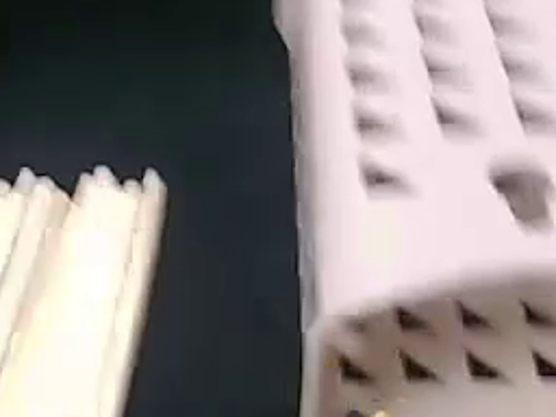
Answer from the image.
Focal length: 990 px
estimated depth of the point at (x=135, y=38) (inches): 13.3
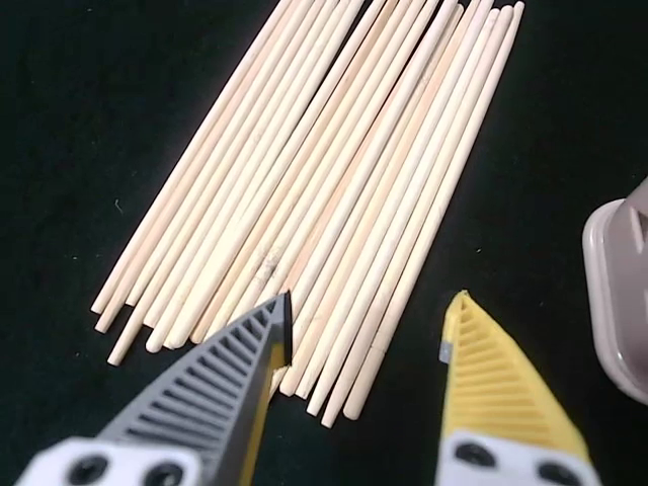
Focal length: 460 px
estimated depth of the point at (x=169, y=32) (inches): 8.8
